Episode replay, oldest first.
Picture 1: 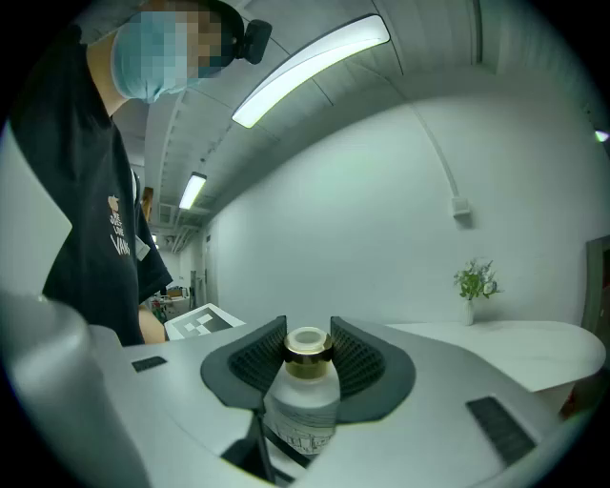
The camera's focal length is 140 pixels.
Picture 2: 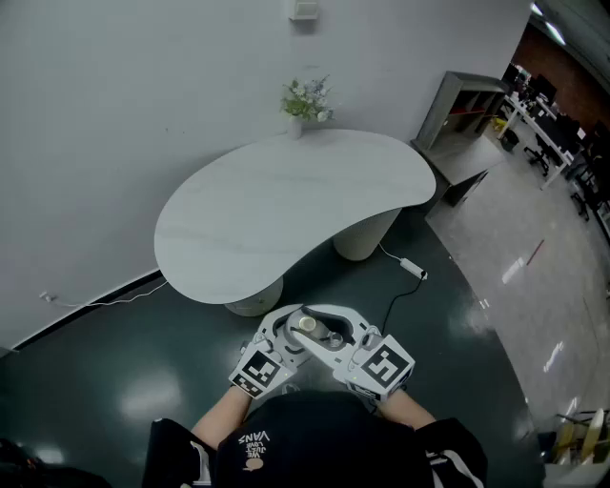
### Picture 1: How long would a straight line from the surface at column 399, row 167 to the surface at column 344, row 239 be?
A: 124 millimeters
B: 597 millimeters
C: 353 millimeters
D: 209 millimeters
B: 597 millimeters

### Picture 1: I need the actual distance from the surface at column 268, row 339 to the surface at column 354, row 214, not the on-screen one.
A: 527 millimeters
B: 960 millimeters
B: 960 millimeters

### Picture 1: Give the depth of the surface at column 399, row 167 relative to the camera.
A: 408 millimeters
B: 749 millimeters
B: 749 millimeters

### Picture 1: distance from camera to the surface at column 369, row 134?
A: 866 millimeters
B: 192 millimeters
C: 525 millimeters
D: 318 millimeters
A: 866 millimeters

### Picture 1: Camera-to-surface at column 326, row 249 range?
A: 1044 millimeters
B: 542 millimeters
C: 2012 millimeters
A: 1044 millimeters

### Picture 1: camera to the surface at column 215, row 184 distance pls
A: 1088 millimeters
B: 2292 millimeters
B: 2292 millimeters

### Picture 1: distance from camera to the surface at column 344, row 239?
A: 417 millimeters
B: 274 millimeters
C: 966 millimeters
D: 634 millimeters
C: 966 millimeters

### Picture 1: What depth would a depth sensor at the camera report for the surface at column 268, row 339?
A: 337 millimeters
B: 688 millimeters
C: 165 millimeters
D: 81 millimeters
D: 81 millimeters

